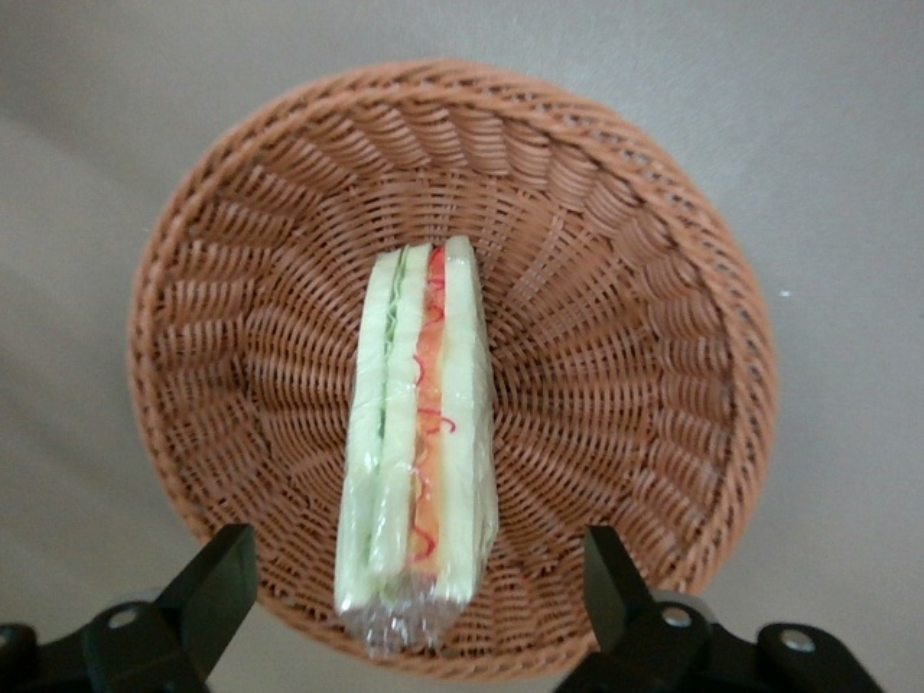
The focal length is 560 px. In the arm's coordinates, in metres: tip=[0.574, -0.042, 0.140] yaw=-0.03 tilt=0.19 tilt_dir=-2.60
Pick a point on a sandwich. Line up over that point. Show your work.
Sandwich: at (420, 449)
Spot straight below the gripper: (447, 474)
Error right in the image ≈ -0.010 m
Error up in the image ≈ 0.007 m
Image right, in the arm's axes = (cos(yaw), sin(yaw)) = (cos(-0.03), sin(-0.03)) = (1.000, -0.030)
Image up, in the arm's axes = (-sin(yaw), cos(yaw)) = (0.030, 1.000)
Move = error right · image right + error up · image up = -0.010 · (1.000, -0.030) + 0.007 · (0.030, 1.000) = (-0.010, 0.007) m
Goal = tip + move = (0.574, -0.042) + (-0.010, 0.007) = (0.564, -0.035) m
Distance to move = √((-0.010)² + 0.007²) = 0.012 m
Lined up already (within 0.02 m)? 0.012 < 0.02, so yes
